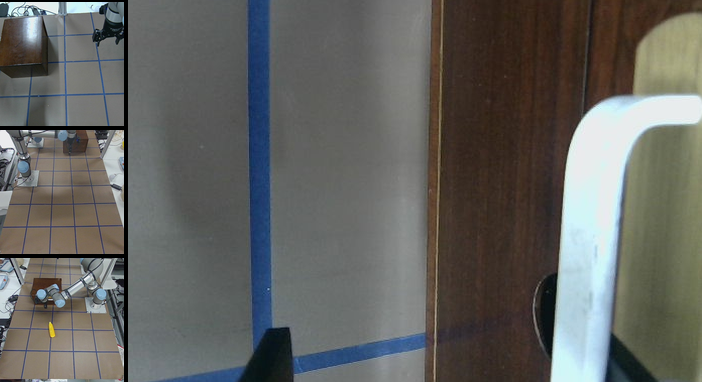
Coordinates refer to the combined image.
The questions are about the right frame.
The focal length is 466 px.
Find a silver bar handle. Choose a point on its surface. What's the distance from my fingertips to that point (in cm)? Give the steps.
Where the fingertips would meet: pixel (429, 335), depth ~ 16.0 cm
Silver bar handle: pixel (588, 247), depth ~ 11.5 cm
Forward = object depth - fingertip depth = 11.5 - 16.0 = -4.5 cm
Right of the fingertips ~ 3.6 cm
Down from the fingertips ~ -3.8 cm
Total distance = sqrt(forward**2 + right**2 + down**2) = sqrt((-4.5)**2 + 3.6**2 + (-3.8)**2) = 6.9 cm
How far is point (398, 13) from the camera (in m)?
0.252
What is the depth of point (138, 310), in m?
0.222
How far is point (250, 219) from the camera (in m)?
0.236
